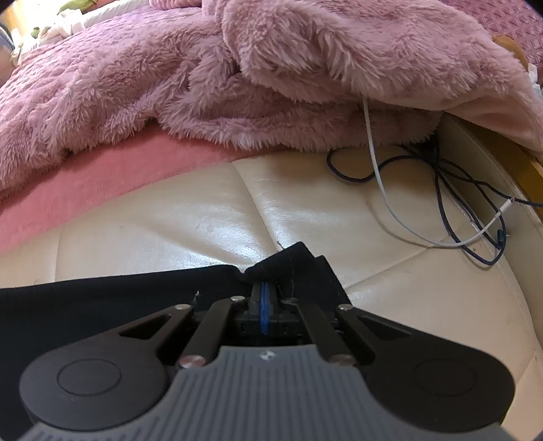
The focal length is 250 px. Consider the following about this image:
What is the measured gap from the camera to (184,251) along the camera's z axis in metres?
0.179

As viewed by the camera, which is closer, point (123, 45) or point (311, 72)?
point (311, 72)

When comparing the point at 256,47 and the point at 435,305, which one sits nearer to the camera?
the point at 256,47

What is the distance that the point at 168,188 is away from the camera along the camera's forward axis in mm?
218

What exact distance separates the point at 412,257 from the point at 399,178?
3.40 inches

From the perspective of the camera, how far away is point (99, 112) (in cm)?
20.6

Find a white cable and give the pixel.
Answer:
[380,183]

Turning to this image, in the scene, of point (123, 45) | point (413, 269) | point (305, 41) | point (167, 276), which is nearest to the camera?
point (305, 41)

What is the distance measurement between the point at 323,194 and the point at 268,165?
5.8 centimetres

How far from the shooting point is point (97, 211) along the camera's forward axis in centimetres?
20.6

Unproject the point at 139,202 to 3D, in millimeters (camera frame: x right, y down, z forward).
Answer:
(-118, -24, 210)

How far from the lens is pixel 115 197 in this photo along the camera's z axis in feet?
0.714

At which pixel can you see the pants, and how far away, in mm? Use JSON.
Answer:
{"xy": [101, 291], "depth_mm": 137}

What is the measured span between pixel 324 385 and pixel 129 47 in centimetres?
30.8

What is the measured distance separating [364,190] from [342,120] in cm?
6.7

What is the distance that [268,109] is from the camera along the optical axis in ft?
0.704

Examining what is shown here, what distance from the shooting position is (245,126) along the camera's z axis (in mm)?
223

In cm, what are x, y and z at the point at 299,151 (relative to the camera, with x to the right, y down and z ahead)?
(3.0, -7.5, 23.9)

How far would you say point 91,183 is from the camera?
0.224m
